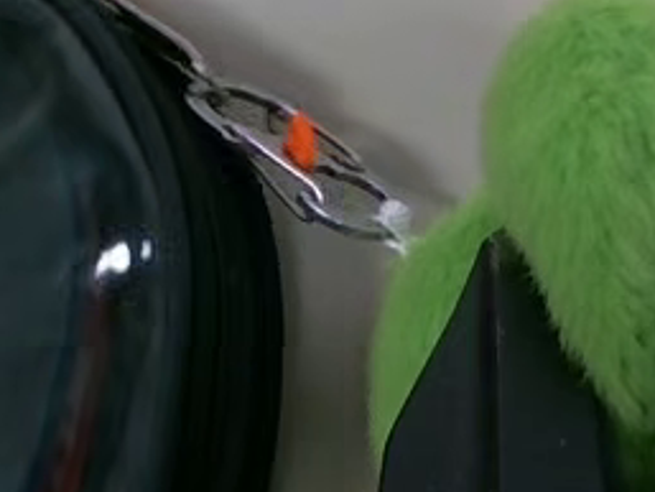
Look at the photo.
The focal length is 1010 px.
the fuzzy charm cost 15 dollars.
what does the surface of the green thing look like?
it's covered in short, soft-looking fuzzy fur.
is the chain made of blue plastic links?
no, they're silvery metal links
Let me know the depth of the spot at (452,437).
It's roughly 6 cm from the lens.
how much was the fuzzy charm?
15 dollars
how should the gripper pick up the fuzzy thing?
squeeze it gently and don't yank the chain
